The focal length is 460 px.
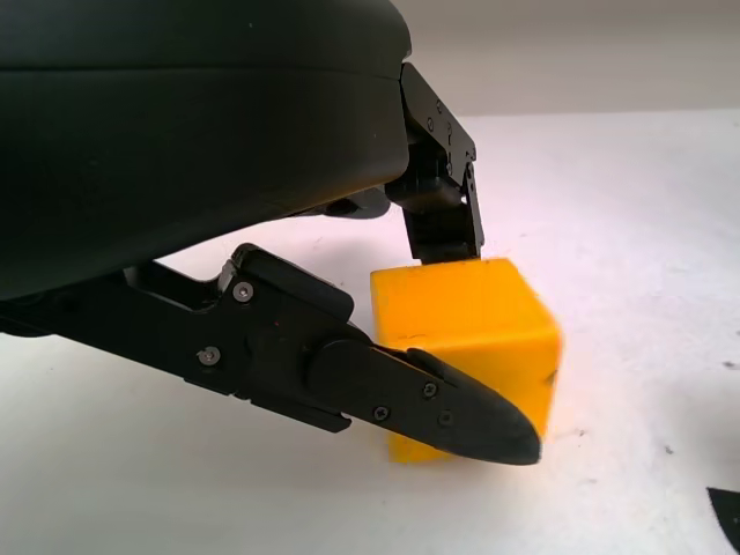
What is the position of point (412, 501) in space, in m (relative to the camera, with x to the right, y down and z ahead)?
(0.011, 0.060, 0.120)

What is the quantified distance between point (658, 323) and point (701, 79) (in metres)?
0.35

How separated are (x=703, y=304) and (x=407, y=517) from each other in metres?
0.14

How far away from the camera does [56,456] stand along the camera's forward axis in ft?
0.47

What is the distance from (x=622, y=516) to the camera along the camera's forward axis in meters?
0.11

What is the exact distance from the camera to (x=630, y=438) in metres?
0.13

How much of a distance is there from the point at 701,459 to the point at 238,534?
125 millimetres

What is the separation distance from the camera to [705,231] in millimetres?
212

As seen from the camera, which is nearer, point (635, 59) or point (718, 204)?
point (718, 204)

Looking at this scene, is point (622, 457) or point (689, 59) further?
point (689, 59)

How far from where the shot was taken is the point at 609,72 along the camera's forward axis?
42.3cm

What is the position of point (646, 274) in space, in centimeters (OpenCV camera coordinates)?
(11.7, 0.0, 19.1)

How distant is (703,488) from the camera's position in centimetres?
11.5

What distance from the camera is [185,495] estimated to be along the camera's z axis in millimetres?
128

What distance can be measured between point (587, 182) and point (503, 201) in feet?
0.19

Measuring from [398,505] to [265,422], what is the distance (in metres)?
0.05

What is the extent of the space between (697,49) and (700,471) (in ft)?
1.42

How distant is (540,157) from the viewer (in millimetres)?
314

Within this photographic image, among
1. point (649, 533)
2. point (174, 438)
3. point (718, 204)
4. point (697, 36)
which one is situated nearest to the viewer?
point (649, 533)

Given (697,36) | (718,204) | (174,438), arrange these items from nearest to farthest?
(174,438), (718,204), (697,36)

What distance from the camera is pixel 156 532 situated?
12.0 centimetres

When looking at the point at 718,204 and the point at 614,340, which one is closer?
the point at 614,340

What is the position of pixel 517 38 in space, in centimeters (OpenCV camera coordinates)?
(14.3, -22.7, 43.5)
